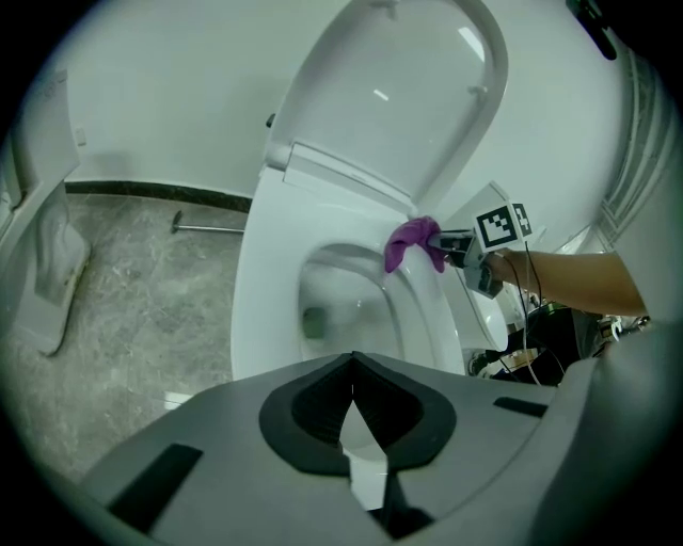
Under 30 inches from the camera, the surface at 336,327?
yes
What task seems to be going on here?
Wiping down a toilet.
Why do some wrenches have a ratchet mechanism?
It lets the user keep turning a fastener in one direction without lifting the wrench off and repositioning it.
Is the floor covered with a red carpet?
No, it is grey and stone-like.
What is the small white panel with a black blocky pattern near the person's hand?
It is a square visual marker, the kind cameras use for tracking.
